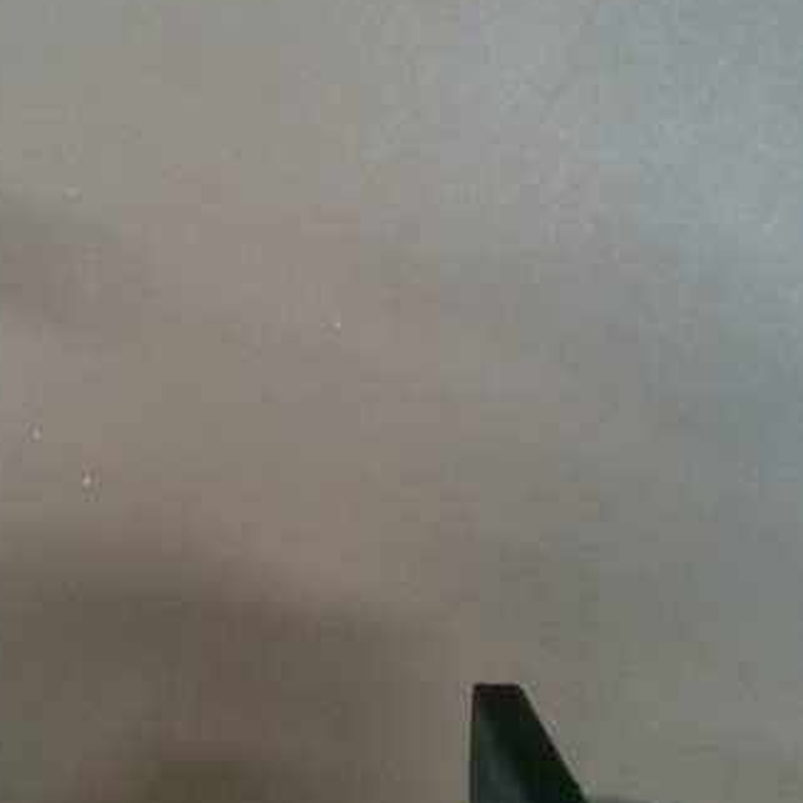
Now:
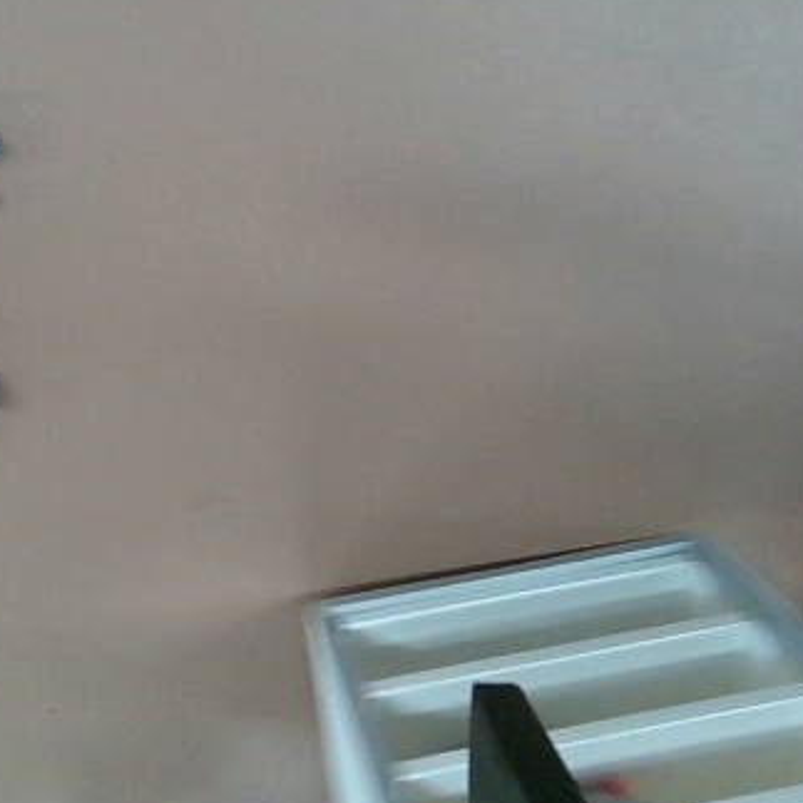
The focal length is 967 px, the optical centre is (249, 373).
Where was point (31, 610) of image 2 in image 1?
out of view
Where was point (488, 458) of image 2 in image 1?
[238, 745]
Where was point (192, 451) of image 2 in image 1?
out of view
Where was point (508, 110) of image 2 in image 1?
[313, 224]
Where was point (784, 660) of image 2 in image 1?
out of view
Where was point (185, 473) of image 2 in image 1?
out of view
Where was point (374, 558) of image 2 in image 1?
out of view
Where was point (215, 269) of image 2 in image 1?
out of view
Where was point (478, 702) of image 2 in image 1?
on the gripper
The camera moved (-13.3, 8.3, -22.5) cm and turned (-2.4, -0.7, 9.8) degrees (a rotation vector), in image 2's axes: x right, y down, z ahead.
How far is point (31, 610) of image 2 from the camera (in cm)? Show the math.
Same point in image 1: out of view, so can't triangulate
Depth ≈ 65.3 cm
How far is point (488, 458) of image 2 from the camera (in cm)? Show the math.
Same point in image 1: (238, 745)
Lens distortion: small
With the camera's turn undone = (238, 745) rotated by (2.4, 0.7, -9.8) degrees = (309, 695)
Parallax in y = 695 - 458 = 237 px
Pixels from centre = 695 - 373 = 322 px
Depth = (focal length × move down - pixels from centre × move ahead) / parallax = (967 × 8.3 - 322 × (-22.5)) / 237 = (8026.1 - (-7245)) / 237 = 15271.1 / 237 = 64.4 cm
